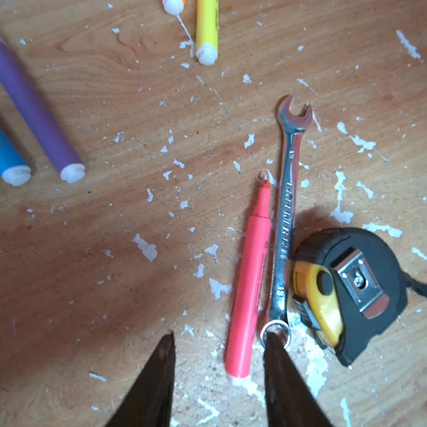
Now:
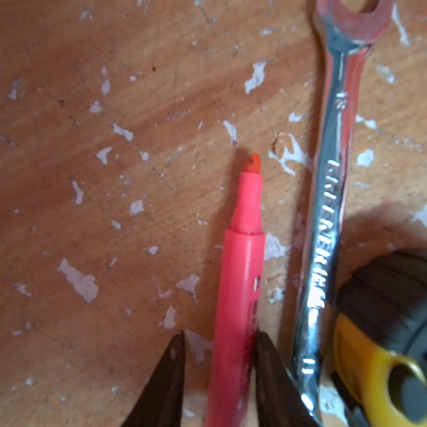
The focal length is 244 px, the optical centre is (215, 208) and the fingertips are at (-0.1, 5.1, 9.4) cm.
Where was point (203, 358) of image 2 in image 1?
[219, 296]
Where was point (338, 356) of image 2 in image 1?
[295, 285]
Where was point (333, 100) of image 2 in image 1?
[288, 154]
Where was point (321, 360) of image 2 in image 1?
[287, 291]
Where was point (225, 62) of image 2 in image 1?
[234, 132]
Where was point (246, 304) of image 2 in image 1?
[260, 254]
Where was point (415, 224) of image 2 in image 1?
[331, 218]
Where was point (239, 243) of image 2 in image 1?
[259, 222]
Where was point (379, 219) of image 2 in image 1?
[313, 215]
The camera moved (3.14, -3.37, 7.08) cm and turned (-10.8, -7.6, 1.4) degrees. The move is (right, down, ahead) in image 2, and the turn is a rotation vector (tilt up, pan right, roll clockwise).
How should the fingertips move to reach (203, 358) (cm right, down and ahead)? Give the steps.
In image 1: (219, 296)
Lens distortion: small
Without the rotation = (219, 296) rotated by (10.8, 7.6, -1.4) degrees = (252, 247)
Parallax in y = 247 - 358 = -111 px
Pixels from centre = 247 - 208 = 39 px
Depth = (focal length · move down - pixels from centre · move ahead) / parallax = (244 · (-3.37) - 39 · 7.08) / (-111) = (-822.28 - 276.12) / (-111) = -1098.4 / (-111) = 9.9 cm
Right of the camera ≈ -0.5 cm
Down from the camera ≈ 5.7 cm
From the fingertips = (right, down, depth) - fingertips = (-0.5, 5.7, 9.9) - (-0.1, 5.1, 9.4) = (-0.4, 0.6, 0.5) cm
Between the fingers? yes
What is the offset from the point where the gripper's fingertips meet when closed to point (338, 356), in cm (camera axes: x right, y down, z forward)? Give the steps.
In image 1: (295, 285)
Lens distortion: small
Without the rotation = (295, 285) rotated by (10.8, 7.6, -1.4) degrees = (330, 237)
Parallax in y = 237 - 356 = -119 px
Pixels from centre = 237 - 208 = 29 px
Depth = (focal length · move down - pixels from centre · move ahead) / parallax = (244 · (-3.37) - 29 · 7.08) / (-119) = (-822.28 - 205.32) / (-119) = -1027.6 / (-119) = 8.6 cm
Right of the camera ≈ 4.4 cm
Down from the camera ≈ 5.0 cm
From the fingertips = (right, down, depth) - fingertips = (4.4, 5.0, 8.6) - (-0.1, 5.1, 9.4) = (4.5, -0.1, -0.8) cm
Between the fingers? maybe
